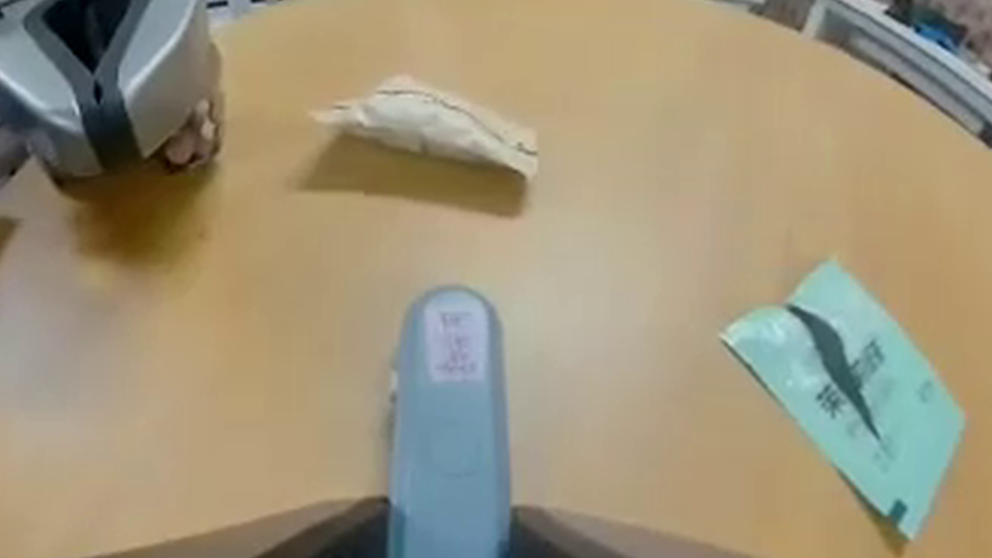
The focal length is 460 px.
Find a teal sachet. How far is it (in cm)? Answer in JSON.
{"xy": [853, 386], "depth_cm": 13.3}
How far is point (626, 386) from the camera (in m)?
0.14
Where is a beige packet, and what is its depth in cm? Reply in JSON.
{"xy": [435, 125], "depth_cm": 18.5}
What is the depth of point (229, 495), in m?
0.11
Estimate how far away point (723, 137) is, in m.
0.27
